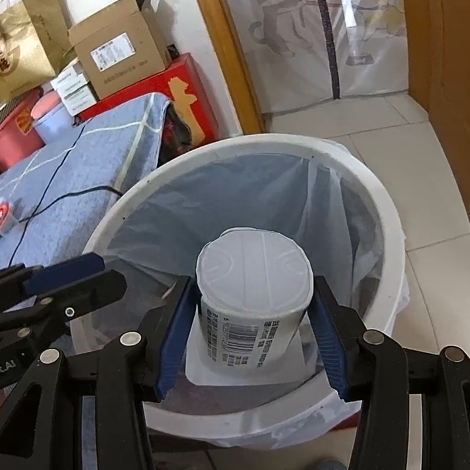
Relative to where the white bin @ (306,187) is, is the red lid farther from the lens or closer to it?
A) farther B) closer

A

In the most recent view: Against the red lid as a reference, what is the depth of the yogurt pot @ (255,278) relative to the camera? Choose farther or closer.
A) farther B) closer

B

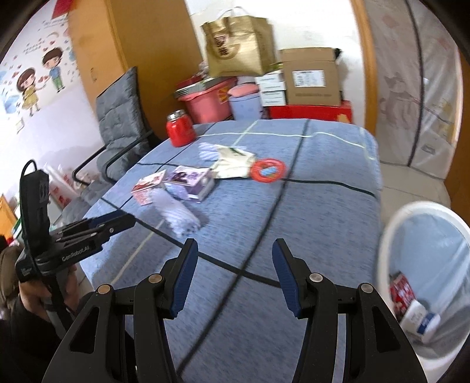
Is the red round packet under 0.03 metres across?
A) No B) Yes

A

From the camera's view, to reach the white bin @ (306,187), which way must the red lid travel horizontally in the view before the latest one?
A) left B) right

B

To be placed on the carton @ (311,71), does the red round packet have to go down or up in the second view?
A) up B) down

A

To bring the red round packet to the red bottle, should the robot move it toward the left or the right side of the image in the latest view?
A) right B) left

B

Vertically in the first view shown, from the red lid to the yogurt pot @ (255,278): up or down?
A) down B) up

A

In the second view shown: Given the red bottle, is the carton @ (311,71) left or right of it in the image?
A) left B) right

B

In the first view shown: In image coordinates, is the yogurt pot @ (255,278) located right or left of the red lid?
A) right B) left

A

